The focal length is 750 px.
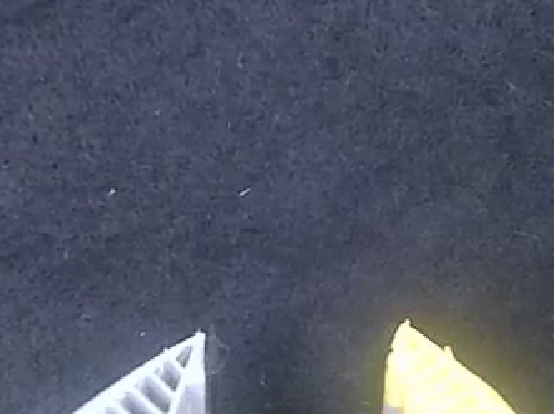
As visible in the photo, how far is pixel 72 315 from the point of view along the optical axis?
0.15 m

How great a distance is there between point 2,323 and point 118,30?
63mm

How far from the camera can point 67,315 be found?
15.2 centimetres

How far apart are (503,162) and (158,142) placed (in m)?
0.07

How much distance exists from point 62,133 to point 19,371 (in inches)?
1.90

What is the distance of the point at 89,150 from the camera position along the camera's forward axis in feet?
0.50

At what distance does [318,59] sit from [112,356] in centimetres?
7.5

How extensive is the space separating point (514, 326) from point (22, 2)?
0.405 feet

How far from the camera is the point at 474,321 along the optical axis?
0.543ft

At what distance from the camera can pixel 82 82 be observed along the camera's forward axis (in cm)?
15.3

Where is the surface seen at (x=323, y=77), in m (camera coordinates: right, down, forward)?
(0.010, -0.027, 0.160)

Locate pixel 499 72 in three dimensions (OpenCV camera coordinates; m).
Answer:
(0.049, -0.029, 0.166)

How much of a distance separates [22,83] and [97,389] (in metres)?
0.06

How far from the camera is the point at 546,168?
16.7 centimetres

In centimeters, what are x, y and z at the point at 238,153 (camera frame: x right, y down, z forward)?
(-0.8, -1.1, 15.8)

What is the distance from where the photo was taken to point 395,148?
6.40 inches

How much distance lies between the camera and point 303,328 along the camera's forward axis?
16.0 centimetres

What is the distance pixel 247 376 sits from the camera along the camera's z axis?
158mm
